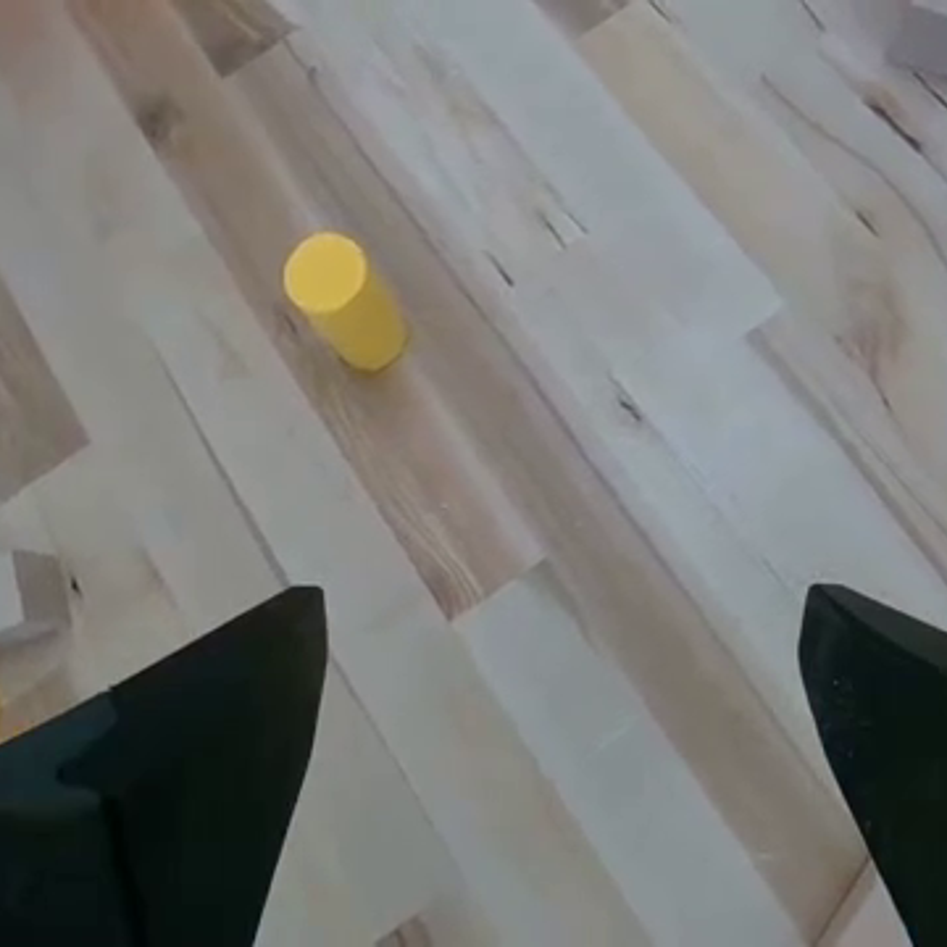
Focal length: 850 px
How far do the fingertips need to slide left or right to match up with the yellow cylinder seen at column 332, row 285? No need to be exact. 62 mm to the left
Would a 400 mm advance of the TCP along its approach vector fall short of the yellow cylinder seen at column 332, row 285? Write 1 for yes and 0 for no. 0
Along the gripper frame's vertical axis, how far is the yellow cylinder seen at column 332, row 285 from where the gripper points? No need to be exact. 17 mm up
